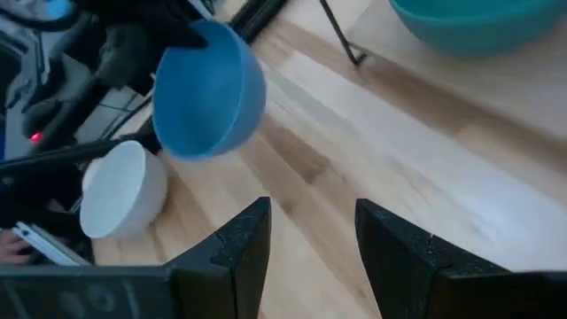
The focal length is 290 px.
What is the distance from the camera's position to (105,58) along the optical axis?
0.883 feet

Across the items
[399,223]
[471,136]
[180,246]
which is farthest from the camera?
[180,246]

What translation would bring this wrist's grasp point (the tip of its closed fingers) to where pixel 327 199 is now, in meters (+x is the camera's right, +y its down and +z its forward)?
(0.038, 0.026, 0.218)

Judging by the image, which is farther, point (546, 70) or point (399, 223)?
point (546, 70)

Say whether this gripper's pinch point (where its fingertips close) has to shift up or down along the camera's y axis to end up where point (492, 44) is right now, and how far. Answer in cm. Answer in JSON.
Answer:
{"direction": "up", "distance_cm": 10.2}

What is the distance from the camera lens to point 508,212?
0.237 meters

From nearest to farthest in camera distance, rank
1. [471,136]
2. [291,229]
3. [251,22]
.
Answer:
[471,136], [291,229], [251,22]

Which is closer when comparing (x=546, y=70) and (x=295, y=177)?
(x=546, y=70)

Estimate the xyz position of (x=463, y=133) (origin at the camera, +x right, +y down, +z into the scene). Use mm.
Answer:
(176, -27, 279)

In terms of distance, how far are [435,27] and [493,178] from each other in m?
0.143

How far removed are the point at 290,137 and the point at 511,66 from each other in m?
0.244

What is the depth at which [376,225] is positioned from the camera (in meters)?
0.085

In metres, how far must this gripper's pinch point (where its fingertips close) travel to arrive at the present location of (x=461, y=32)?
0.180

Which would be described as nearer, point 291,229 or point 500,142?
point 500,142

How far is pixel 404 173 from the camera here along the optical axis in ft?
0.965

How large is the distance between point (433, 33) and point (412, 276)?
0.696 ft

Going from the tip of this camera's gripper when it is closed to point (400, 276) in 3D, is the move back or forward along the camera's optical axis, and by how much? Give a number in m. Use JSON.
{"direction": "back", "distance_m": 0.037}

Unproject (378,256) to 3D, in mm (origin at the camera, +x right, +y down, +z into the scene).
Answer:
(28, 28, 84)

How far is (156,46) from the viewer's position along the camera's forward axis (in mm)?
299

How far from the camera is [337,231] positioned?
0.306 m

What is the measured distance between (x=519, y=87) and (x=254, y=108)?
0.231 metres

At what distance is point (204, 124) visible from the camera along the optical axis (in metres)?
0.351

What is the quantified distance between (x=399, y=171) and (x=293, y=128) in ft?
0.508

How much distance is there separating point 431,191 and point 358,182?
7.4 cm

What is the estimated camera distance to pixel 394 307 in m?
0.076

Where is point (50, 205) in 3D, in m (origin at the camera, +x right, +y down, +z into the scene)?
(-0.418, 0.080, 0.508)

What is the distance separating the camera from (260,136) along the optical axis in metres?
0.424
